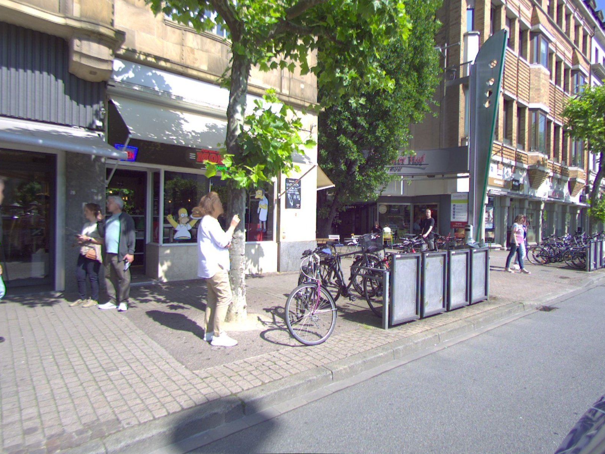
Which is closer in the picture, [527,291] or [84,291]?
[84,291]

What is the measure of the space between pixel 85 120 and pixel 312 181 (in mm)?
5428

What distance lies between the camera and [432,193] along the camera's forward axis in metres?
18.6

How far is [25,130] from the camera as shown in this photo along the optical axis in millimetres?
5270

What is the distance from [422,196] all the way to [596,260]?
27.9 ft

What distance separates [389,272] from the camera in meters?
5.01

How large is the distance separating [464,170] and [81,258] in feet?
48.6

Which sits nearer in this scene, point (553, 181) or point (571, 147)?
point (553, 181)

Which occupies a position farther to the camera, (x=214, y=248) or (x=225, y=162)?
(x=225, y=162)

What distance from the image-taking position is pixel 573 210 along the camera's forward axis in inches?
1055

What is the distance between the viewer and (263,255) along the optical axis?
9.24m

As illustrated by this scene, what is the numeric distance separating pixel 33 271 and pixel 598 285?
13.6 m

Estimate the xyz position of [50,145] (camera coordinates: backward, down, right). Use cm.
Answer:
(-470, -99, -318)

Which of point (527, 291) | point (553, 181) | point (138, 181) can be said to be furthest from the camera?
point (553, 181)

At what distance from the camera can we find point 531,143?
66.5 feet

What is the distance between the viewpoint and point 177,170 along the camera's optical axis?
310 inches

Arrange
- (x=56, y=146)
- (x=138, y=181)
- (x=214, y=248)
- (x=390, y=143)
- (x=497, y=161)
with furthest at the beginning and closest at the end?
1. (x=138, y=181)
2. (x=497, y=161)
3. (x=390, y=143)
4. (x=56, y=146)
5. (x=214, y=248)

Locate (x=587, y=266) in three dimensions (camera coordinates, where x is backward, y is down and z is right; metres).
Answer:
(-12.25, 1.24, 9.27)

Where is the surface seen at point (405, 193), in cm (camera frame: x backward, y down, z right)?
(-1876, -163, 516)

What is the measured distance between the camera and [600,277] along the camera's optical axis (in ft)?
34.4

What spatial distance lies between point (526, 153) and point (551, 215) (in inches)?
246

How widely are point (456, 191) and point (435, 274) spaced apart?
12.4 meters

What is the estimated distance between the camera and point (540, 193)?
21325 millimetres
